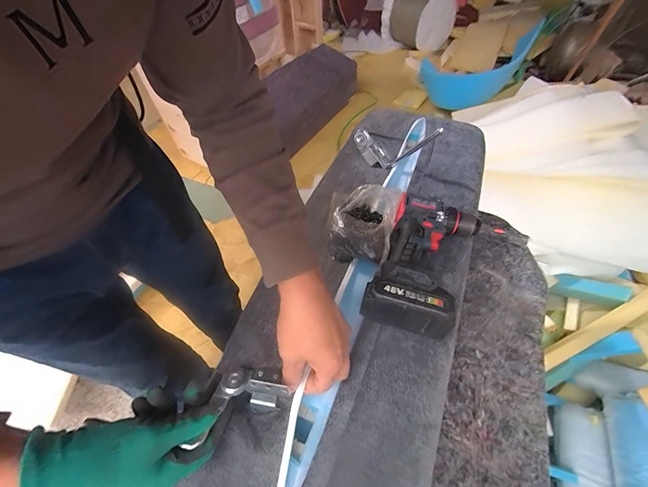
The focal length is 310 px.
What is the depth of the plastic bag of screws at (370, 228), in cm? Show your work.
Edges: (378, 184), (378, 264)
Physical size ~ 13.6 cm
Size in pixels = 264 - 184 = 80 px
Depth = focal length * physical size / size in pixels = 310 * 13.6 / 80 = 52.7 cm
